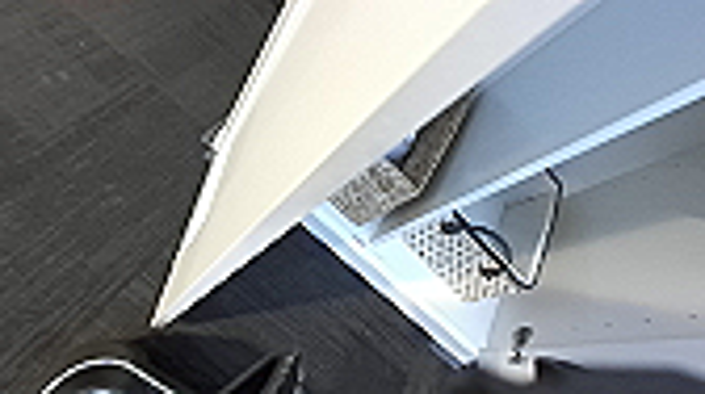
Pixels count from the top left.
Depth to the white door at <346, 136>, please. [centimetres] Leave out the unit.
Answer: 13
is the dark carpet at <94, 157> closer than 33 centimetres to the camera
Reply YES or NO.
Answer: NO
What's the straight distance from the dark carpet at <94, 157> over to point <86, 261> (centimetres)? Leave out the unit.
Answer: 20
